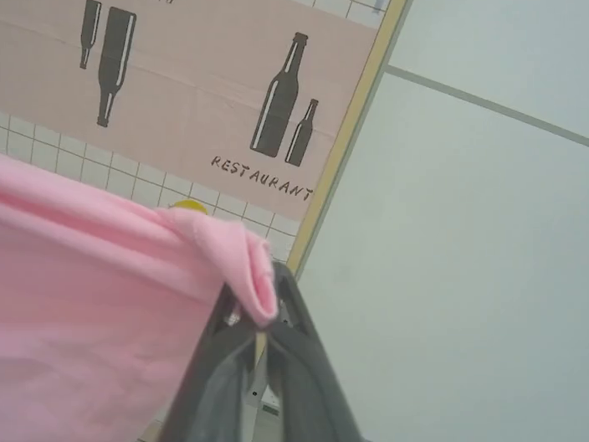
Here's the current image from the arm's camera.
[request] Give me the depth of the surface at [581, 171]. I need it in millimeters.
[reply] 872 mm
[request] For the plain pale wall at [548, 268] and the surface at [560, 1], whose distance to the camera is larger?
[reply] The plain pale wall at [548, 268]
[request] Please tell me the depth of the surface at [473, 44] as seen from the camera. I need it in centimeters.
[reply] 79.2 cm
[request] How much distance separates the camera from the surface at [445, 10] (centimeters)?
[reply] 77.1 cm
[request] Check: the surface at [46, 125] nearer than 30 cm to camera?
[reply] No
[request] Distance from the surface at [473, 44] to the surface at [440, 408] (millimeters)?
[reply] 827 mm
